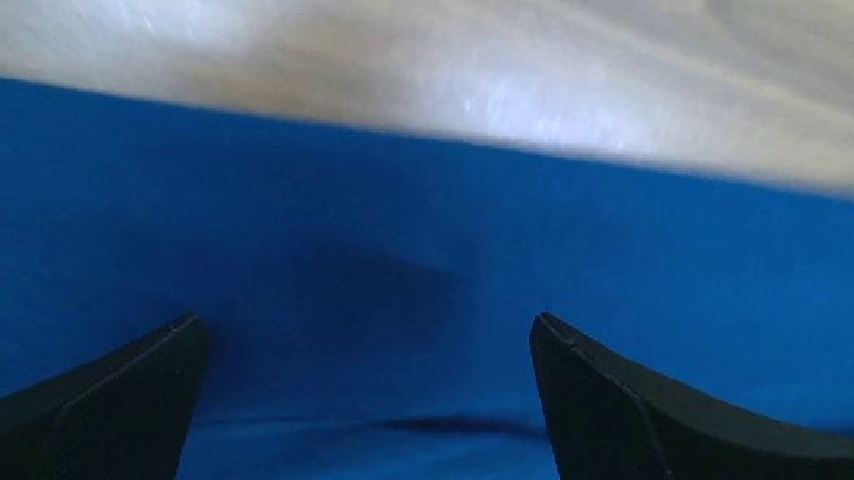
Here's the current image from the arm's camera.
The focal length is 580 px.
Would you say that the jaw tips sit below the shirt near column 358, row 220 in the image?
yes
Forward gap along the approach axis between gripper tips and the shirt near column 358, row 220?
1 in
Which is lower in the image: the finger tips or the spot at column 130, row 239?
the finger tips
